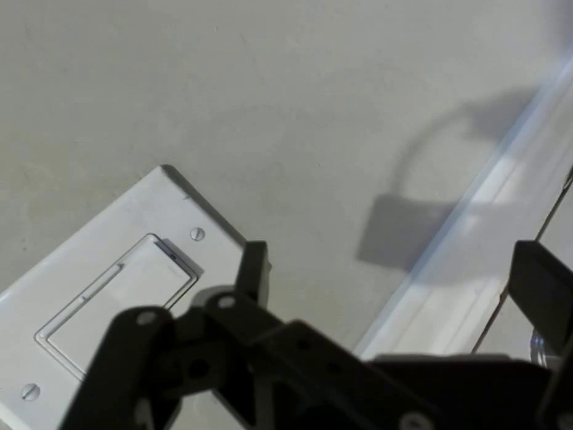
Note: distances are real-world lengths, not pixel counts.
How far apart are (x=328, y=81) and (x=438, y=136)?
0.297 feet

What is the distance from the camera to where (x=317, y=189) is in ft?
0.899

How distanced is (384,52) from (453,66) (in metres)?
0.062

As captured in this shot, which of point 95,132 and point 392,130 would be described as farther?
point 392,130

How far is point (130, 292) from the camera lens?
0.706 feet

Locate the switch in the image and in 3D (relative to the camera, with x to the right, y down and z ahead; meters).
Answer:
(124, 296), at (-0.075, 0.038, 0.214)

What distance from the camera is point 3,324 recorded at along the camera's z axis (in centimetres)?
19.8

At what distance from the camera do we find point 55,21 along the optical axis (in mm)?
242

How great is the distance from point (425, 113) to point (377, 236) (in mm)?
104

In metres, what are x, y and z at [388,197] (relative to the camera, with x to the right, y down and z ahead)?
(0.066, -0.011, 0.291)

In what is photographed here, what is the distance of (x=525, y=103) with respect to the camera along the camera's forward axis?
36.2 centimetres

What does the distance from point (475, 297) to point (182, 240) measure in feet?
0.636

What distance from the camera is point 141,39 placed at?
256 millimetres

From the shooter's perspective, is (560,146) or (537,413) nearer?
(537,413)

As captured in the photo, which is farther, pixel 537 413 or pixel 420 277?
pixel 420 277

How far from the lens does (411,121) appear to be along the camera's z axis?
31.4cm

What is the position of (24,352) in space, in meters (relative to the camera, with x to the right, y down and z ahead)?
(-0.111, 0.058, 0.198)

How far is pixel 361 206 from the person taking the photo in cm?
28.2
